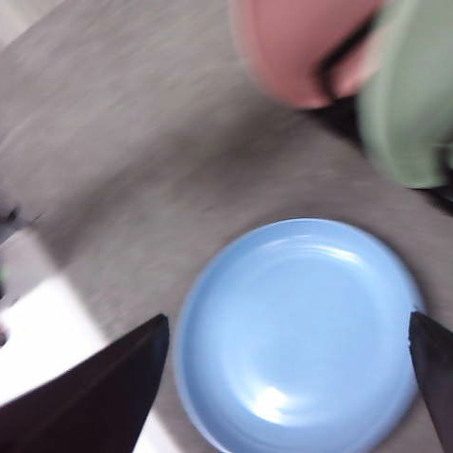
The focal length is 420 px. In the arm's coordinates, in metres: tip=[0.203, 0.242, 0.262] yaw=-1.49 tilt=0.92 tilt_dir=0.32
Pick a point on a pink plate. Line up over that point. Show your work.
Pink plate: pixel (295, 48)
Spot straight below the gripper: (378, 412)
Offset right in the picture ~ -0.039 m
Offset up in the picture ~ 0.308 m
Picture right, in the arm's axes = (cos(yaw), sin(yaw)) = (cos(-1.49), sin(-1.49)) = (0.081, -0.997)
Picture up, in the arm's axes = (-sin(yaw), cos(yaw)) = (0.997, 0.081)
Move = offset right * picture right + offset up * picture up = -0.039 * (0.081, -0.997) + 0.308 * (0.997, 0.081) = (0.304, 0.064) m
Target = tip + move = (0.203, 0.242) + (0.304, 0.064) = (0.507, 0.306) m
Length of the move = sqrt(0.304**2 + 0.064**2) = 0.311 m
Lined up already (within 0.02 m)? 0.311 >= 0.02, so no
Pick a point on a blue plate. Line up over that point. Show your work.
Blue plate: pixel (299, 332)
Spot straight below the gripper: (378, 412)
Offset right in the picture ~ -0.059 m
Offset up in the picture ~ 0.061 m
Picture right, in the arm's axes = (cos(yaw), sin(yaw)) = (cos(-1.49), sin(-1.49)) = (0.081, -0.997)
Picture up, in the arm's axes = (-sin(yaw), cos(yaw)) = (0.997, 0.081)
Move = offset right * picture right + offset up * picture up = -0.059 * (0.081, -0.997) + 0.061 * (0.997, 0.081) = (0.056, 0.064) m
Target = tip + move = (0.203, 0.242) + (0.056, 0.064) = (0.259, 0.306) m
Length of the move = sqrt(0.056**2 + 0.064**2) = 0.085 m
Lined up already (within 0.02 m)? 0.085 >= 0.02, so no
